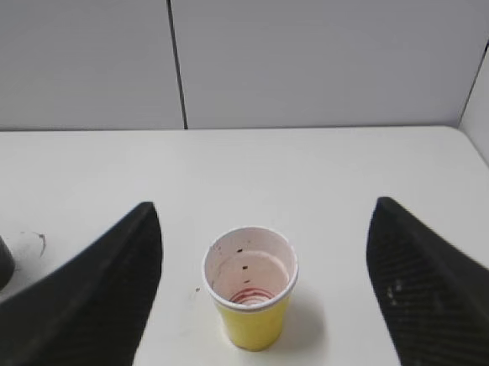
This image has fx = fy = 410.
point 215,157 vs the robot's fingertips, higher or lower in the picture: higher
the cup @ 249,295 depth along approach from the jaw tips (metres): 0.172
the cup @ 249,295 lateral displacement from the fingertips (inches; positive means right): -0.5
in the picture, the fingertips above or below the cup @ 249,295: above
